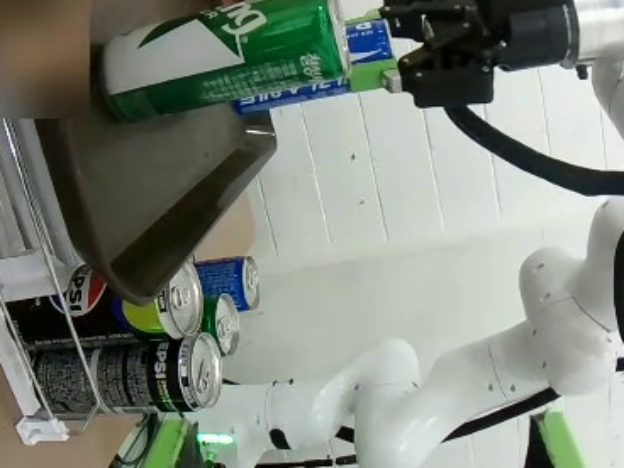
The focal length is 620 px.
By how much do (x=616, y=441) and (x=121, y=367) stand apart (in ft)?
7.280

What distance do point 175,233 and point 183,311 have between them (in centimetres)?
5.1

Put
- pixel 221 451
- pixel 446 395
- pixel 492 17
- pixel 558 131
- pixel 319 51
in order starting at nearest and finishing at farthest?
pixel 319 51, pixel 492 17, pixel 446 395, pixel 221 451, pixel 558 131

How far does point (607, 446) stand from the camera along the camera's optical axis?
2.067m

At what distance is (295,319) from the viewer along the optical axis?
2.082m

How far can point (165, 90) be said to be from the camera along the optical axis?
0.329 meters

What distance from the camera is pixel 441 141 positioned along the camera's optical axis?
6.051 feet

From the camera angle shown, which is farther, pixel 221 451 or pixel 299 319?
pixel 299 319

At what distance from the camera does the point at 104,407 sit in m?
0.403

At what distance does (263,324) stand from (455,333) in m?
0.658

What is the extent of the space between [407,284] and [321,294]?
289mm

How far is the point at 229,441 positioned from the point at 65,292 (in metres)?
0.632

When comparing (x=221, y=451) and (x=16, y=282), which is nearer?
(x=16, y=282)

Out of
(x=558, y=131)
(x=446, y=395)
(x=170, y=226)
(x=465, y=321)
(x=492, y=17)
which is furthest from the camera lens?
(x=465, y=321)

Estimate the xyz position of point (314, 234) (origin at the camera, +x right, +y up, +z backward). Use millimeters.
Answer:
(9, -3, -2014)

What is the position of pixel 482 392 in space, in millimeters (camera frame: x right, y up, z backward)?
(240, -221, -820)

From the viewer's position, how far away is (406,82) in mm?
443

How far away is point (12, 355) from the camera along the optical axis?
40.1 cm

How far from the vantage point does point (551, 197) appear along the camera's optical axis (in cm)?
184.0

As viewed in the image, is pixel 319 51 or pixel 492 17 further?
pixel 492 17

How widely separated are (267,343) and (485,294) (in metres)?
0.772

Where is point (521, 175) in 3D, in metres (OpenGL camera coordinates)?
(0.653, 0.180, -1.834)

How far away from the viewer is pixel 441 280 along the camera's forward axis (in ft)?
6.376
